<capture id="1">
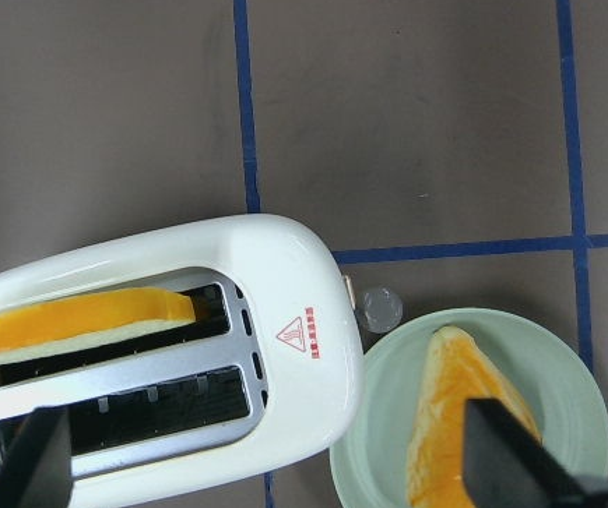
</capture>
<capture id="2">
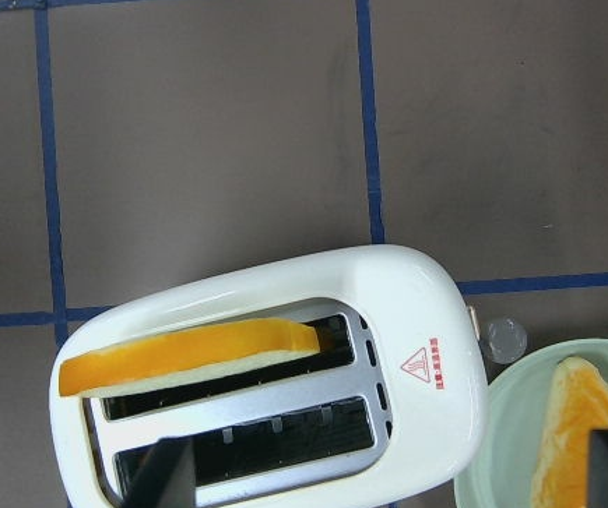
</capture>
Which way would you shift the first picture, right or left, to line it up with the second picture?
right
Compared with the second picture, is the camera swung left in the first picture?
no
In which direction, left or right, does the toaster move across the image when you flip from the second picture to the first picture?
left
